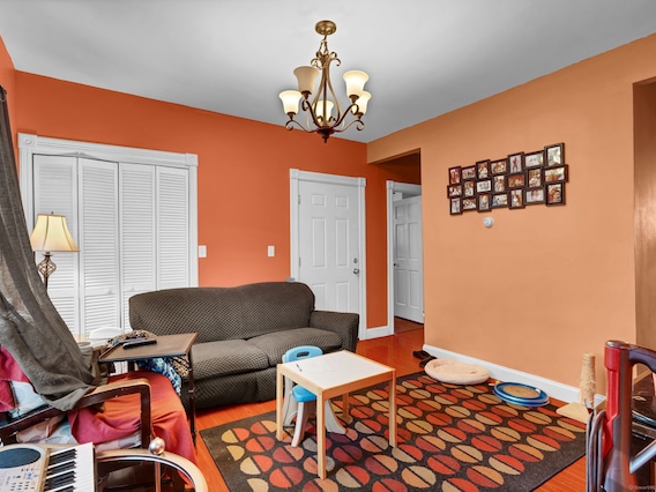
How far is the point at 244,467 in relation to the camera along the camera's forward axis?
79.6 inches

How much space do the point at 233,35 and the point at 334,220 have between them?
8.40ft

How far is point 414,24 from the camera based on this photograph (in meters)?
2.31

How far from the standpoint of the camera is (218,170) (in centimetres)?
375

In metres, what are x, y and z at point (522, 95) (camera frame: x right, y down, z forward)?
(1.67, -1.30, 3.21)

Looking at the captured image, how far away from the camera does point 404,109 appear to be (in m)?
3.71

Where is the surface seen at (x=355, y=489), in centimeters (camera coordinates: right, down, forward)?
(14, 123, 186)

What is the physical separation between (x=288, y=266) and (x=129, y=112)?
2171 mm

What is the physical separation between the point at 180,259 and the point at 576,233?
342cm

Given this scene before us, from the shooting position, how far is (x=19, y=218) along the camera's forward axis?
5.94ft

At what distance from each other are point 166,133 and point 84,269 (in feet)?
4.72

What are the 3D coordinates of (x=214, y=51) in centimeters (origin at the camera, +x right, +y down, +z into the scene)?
(-80, -137, 257)

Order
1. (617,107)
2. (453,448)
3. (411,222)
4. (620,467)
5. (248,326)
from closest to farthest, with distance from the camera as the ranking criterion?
(620,467), (453,448), (617,107), (248,326), (411,222)

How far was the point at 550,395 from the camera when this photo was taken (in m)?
2.99

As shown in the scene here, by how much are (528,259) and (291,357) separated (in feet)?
7.12

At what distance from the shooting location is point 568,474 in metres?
2.00

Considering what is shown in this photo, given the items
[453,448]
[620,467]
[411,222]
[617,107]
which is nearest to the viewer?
[620,467]

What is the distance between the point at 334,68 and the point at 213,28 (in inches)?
37.3

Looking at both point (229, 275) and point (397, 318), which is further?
point (397, 318)

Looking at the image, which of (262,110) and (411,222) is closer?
(262,110)

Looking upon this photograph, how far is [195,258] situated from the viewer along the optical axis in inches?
141

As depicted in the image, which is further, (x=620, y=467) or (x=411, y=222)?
(x=411, y=222)

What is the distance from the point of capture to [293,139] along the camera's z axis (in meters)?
4.27
